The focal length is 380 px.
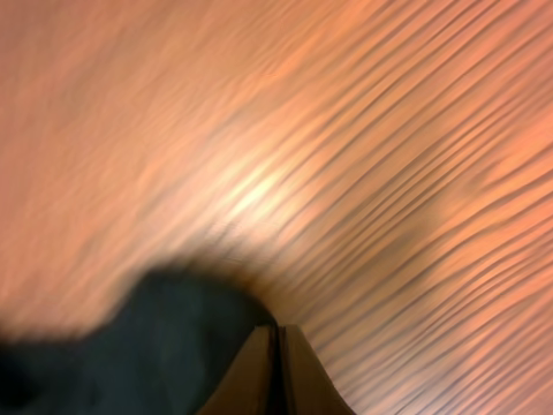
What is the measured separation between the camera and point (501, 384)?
0.672ft

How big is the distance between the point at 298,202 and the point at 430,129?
0.086 metres

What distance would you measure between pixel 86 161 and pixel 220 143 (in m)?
0.082

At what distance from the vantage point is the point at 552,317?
0.671ft

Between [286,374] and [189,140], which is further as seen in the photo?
[189,140]

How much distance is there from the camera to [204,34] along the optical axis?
0.223m

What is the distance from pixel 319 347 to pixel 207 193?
109 mm

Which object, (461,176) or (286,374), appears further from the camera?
(461,176)

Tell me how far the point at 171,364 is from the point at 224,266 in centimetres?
6.2

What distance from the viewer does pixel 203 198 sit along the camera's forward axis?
218 millimetres

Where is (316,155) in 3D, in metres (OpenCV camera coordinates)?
(0.023, -0.030, 0.216)

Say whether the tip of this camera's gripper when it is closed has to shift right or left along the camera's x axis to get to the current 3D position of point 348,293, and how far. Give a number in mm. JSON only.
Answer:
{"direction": "right", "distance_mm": 41}

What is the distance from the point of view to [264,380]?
0.213 feet

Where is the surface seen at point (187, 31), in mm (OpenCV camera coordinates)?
(-54, -106, 223)

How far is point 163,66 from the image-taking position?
22.3cm

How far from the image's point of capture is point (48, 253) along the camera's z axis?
0.729 ft

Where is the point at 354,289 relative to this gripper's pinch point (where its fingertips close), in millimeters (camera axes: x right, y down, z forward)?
(44, 12, 117)

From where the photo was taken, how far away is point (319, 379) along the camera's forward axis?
0.064 m

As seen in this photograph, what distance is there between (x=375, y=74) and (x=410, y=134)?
0.040 meters

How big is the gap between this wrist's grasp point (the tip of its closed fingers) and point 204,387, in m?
0.138

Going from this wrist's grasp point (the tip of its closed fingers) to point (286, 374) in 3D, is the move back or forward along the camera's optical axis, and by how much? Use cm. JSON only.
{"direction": "back", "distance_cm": 2.8}

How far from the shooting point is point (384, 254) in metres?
0.211

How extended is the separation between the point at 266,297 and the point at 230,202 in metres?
0.059

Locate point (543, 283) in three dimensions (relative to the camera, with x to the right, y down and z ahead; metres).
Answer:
(0.148, 0.042, 0.206)

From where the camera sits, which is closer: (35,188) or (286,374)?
(286,374)
